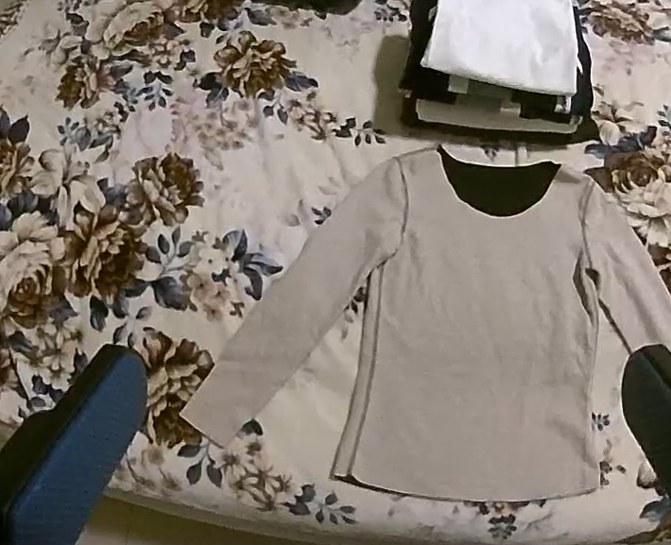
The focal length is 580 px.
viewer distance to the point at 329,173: 869 mm
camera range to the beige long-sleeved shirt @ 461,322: 754 mm
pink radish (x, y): not found
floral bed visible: yep
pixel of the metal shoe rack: no metal shoe rack visible
